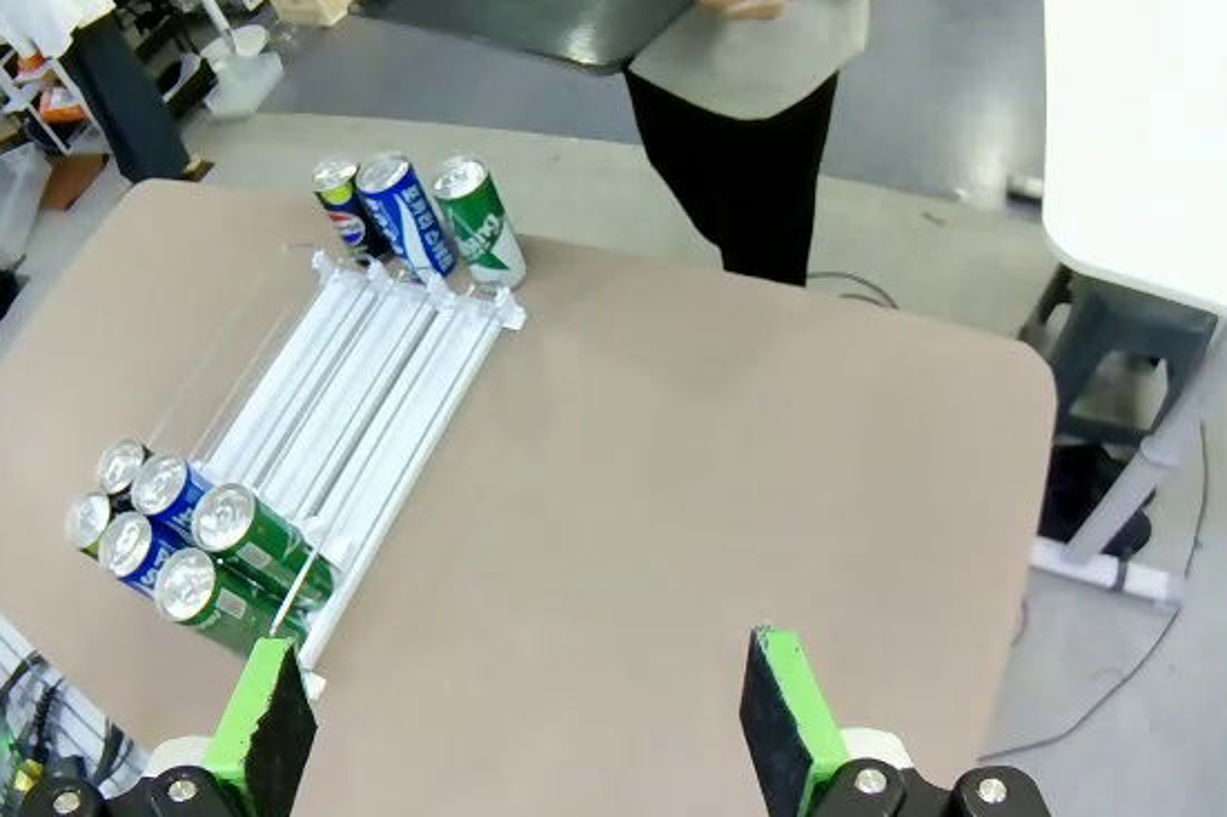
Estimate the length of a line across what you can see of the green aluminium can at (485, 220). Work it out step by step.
Actual size ≈ 4.6 cm
Opposite edges: (455, 235), (503, 212)
Size in pixels = √((503 − 455)² + (235 − 212)²) = 53 px
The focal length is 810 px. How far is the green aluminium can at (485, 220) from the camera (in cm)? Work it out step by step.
Depth = focal length × actual size ÷ size in pixels = 810 × 4.6 ÷ 53 = 70.3 cm
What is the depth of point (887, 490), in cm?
56.1
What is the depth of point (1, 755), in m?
0.76
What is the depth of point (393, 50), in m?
2.79
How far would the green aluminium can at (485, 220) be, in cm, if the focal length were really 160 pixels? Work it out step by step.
Depth = focal length × actual size ÷ size in pixels = 160 × 4.6 ÷ 53 = 13.9 cm
